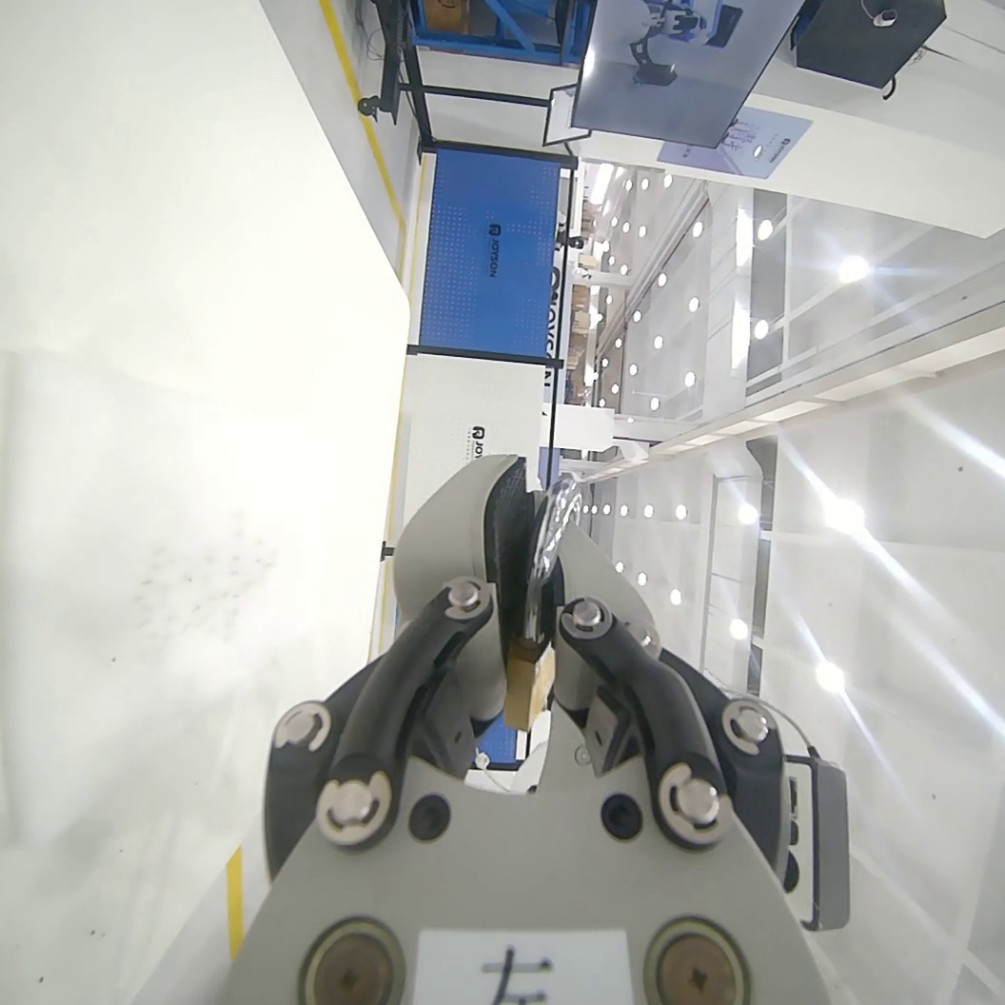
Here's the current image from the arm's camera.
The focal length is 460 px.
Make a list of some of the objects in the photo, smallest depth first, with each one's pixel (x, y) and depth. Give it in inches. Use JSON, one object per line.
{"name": "blue metal shelf", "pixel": [571, 19], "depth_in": 72.9}
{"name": "cardboard box", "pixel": [446, 16], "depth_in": 85.6}
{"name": "blue partition panel", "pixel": [487, 285], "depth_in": 123.1}

